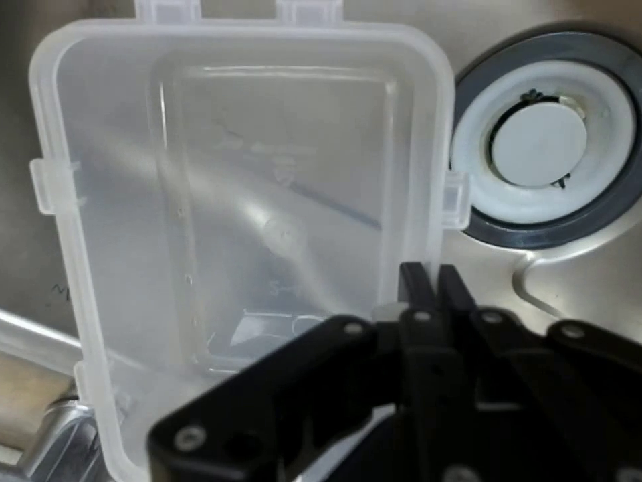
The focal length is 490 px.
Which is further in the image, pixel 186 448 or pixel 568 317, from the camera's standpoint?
pixel 568 317

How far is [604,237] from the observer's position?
421 millimetres

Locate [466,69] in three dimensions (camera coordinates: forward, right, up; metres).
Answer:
(0.350, 0.105, 0.124)

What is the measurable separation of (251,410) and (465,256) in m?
0.386

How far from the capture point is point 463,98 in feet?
1.214

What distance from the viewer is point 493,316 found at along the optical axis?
12.7 cm

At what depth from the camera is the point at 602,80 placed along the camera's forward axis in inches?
14.14

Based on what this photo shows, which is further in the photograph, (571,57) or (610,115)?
(610,115)

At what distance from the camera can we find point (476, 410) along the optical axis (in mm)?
87

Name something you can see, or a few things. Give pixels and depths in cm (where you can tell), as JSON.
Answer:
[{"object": "round grey-and-white drain", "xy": [540, 144], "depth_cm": 39.7}, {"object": "translucent whitish plastic bowl", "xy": [285, 201]}]

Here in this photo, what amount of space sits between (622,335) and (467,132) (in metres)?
0.262

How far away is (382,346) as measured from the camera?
0.122 m

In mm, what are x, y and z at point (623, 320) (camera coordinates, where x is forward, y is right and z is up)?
(460, 292, -76)

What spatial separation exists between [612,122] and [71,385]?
430 millimetres

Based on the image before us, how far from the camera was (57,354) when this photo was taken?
289mm

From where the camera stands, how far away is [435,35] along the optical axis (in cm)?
33.5

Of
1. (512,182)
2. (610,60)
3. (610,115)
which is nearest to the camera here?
(610,60)

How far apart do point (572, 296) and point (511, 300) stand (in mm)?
56
